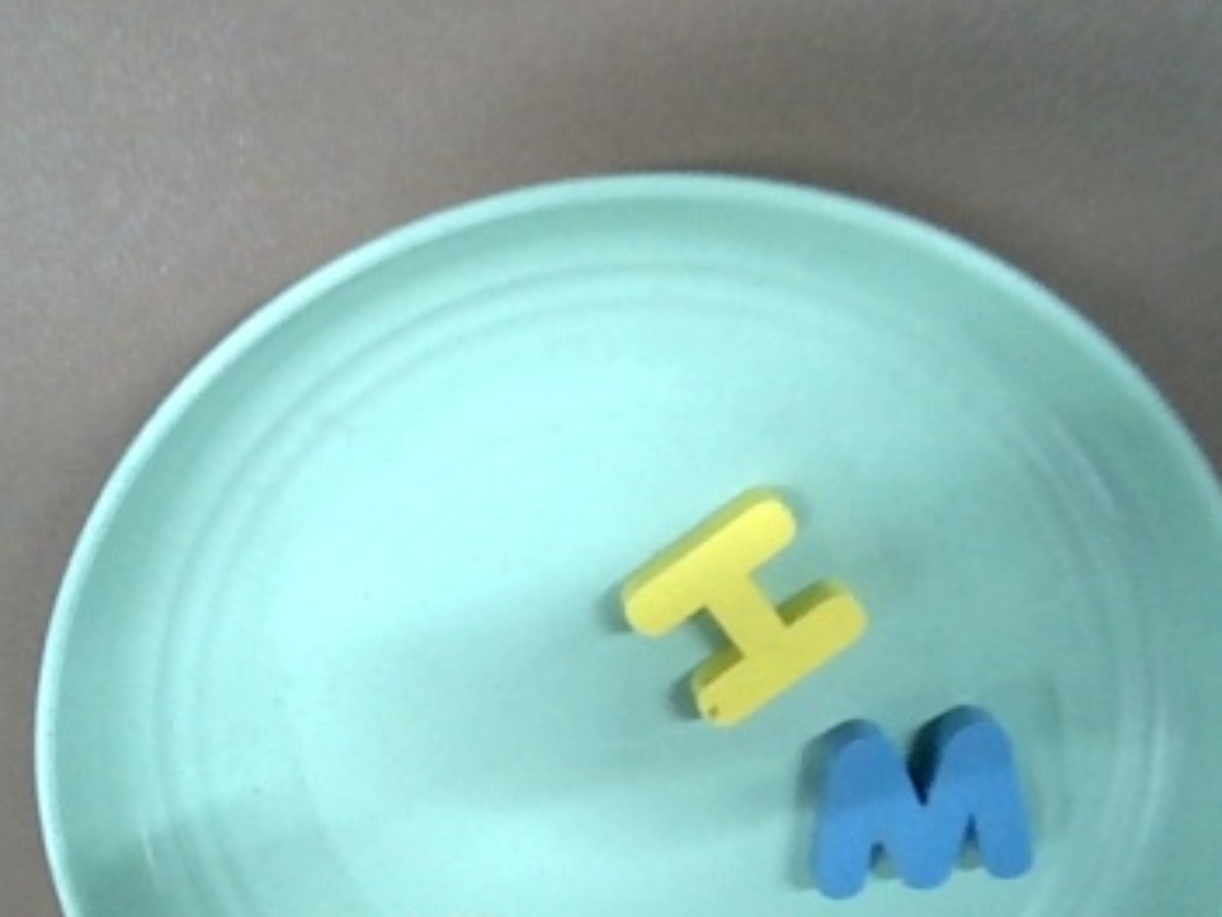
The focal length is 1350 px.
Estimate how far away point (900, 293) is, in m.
0.203
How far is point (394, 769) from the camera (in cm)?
24.3
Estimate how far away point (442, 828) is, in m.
0.246
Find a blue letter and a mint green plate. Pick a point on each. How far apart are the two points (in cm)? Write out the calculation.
Blue letter: at (914, 814), depth ~ 23.4 cm
Mint green plate: at (352, 699), depth ~ 23.9 cm
Gap in the image plane ~ 10.0 cm
Depth gap = 23.9 - 23.4 = 0.5 cm
Straight-line distance = sqrt(gap in the image plane**2 + depth gap**2) = sqrt(10.0**2 + 0.5**2) = 10.0 cm
